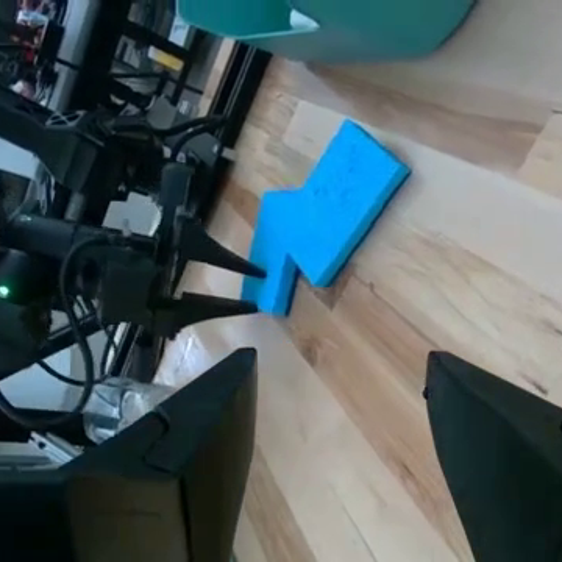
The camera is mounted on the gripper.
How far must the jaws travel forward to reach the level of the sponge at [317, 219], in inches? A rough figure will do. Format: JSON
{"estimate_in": 11}
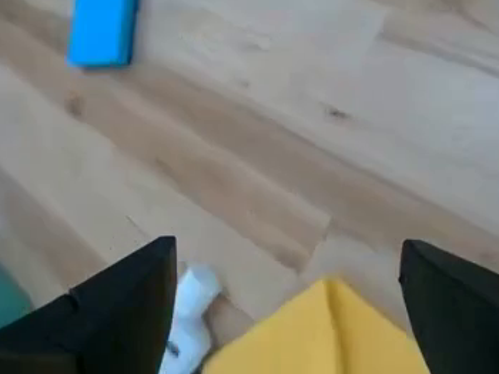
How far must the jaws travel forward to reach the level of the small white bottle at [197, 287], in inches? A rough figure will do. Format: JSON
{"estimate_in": 7}
